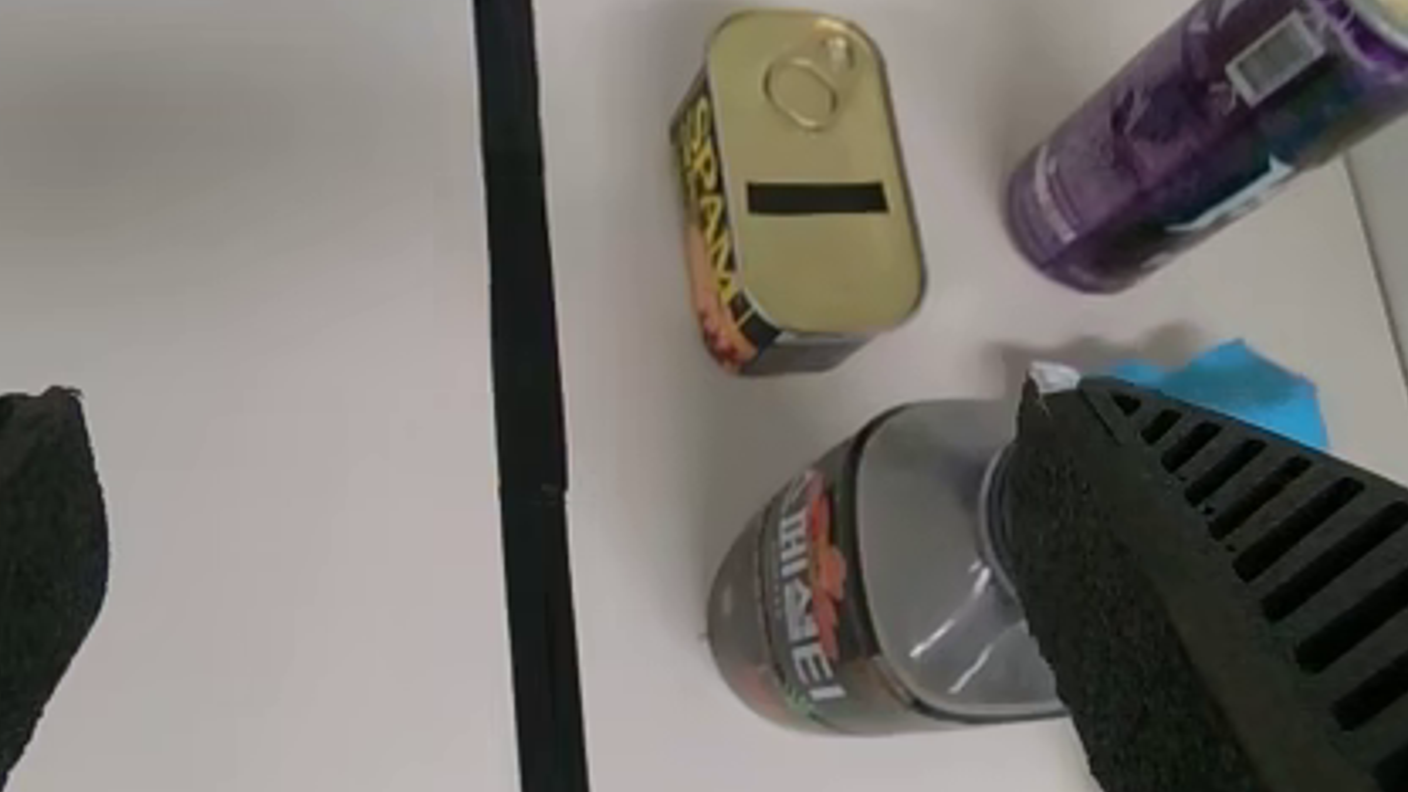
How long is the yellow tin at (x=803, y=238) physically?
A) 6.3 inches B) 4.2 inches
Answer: B) 4.2 inches
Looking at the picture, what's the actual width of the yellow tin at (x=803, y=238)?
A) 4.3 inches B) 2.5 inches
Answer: B) 2.5 inches
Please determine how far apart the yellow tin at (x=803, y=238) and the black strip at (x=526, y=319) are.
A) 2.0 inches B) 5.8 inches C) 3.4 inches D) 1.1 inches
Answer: C) 3.4 inches
